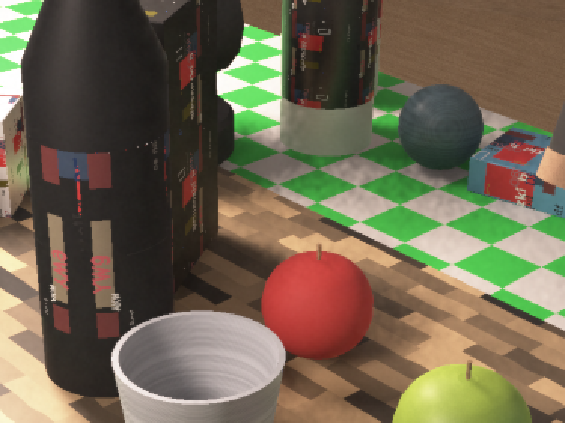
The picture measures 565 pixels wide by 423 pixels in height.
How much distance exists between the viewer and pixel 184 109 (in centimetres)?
79.3

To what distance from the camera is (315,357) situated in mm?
740

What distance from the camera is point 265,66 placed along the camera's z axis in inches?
47.78

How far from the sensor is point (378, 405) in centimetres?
71.4

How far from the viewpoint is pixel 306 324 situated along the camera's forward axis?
2.370 feet

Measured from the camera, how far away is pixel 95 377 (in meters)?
0.711

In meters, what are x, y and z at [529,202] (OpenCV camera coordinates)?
(0.183, -0.007, 0.944)

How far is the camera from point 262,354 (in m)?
0.623

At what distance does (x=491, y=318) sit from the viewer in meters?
0.802

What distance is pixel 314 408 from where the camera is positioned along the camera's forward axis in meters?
0.711
